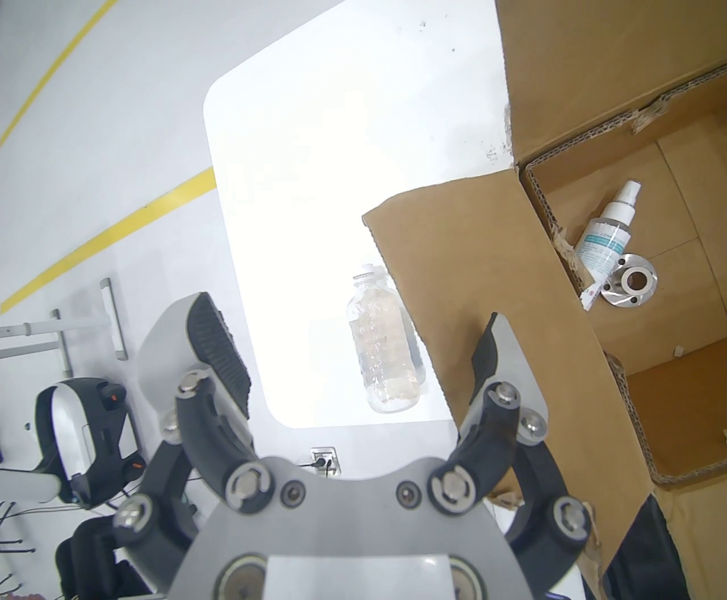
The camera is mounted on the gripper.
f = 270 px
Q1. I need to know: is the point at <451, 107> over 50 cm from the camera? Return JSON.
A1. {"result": false}

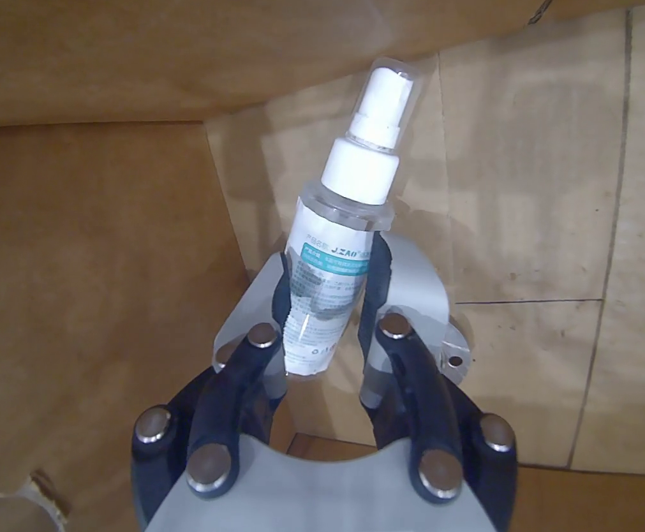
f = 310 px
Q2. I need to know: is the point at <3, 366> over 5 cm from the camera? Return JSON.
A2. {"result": true}

